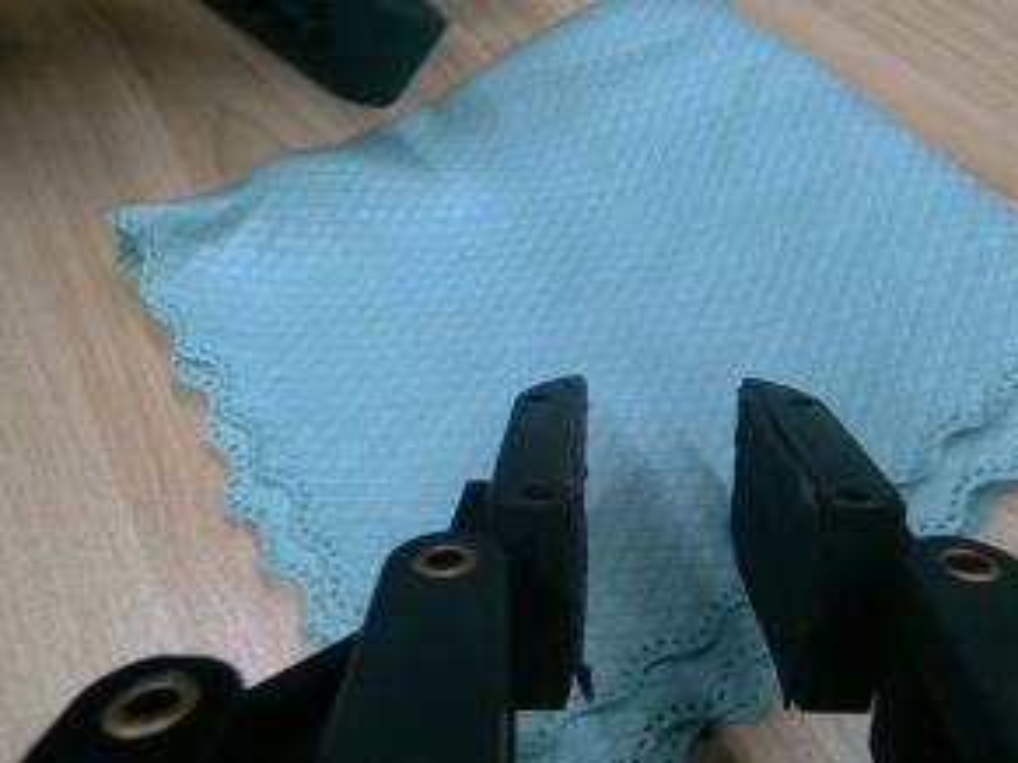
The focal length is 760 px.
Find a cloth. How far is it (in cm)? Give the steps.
Location: (631, 299)
Opposite edges: (296, 583), (863, 99)
Size in pixels = √((863 - 296)² + (583 - 99)²) = 745 px
Actual size ≈ 13.4 cm
Distance from the camera = focal length × actual size / size in pixels = 760 × 13.4 / 745 = 13.7 cm
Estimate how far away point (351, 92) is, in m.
0.144
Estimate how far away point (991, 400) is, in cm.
11.8
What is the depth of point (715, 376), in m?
0.120
